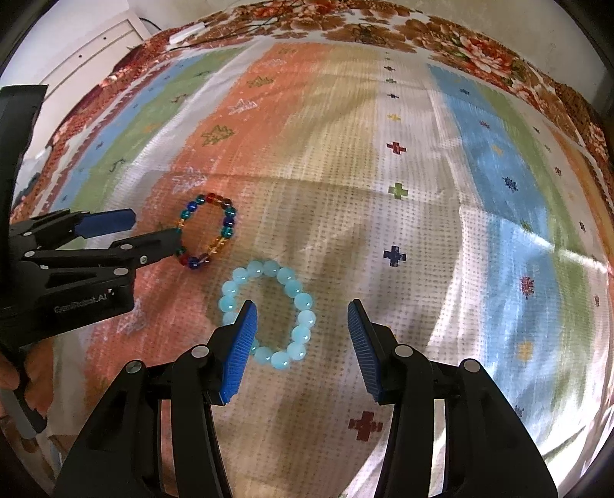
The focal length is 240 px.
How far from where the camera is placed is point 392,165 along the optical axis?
18.9cm

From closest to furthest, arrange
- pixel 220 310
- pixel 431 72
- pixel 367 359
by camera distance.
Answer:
pixel 367 359 < pixel 220 310 < pixel 431 72

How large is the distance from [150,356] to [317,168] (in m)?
0.20

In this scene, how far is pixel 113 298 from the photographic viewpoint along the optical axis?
0.07 metres

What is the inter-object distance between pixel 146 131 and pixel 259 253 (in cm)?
28.0

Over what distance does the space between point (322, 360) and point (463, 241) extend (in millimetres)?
135

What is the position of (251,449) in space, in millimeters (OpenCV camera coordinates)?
(-34, 125, 107)

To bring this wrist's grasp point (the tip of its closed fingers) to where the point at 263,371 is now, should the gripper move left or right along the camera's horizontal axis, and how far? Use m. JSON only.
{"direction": "left", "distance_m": 0.028}

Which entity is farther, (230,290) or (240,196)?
(240,196)

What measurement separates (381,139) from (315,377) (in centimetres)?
21.3

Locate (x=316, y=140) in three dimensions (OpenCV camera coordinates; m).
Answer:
(0.010, -0.105, 0.208)

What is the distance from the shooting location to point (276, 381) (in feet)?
0.42

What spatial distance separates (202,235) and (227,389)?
13.6 cm

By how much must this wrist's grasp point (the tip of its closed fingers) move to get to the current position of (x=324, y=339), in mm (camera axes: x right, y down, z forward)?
(10, 18, 9)

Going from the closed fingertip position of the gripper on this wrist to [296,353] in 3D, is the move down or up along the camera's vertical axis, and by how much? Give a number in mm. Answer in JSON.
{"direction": "down", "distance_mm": 25}

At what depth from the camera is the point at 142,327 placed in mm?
144

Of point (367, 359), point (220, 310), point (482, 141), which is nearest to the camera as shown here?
point (367, 359)

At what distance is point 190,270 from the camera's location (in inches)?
6.44

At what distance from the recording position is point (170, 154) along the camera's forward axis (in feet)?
0.73

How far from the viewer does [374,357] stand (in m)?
0.08

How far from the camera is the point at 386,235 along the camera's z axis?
162mm

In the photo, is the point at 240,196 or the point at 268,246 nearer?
the point at 268,246

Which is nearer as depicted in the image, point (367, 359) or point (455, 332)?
point (367, 359)

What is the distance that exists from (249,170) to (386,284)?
149 millimetres

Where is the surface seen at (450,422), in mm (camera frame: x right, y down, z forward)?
(46, 55, 50)

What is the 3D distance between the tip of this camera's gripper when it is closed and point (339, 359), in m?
0.04

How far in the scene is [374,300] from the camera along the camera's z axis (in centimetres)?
14.4
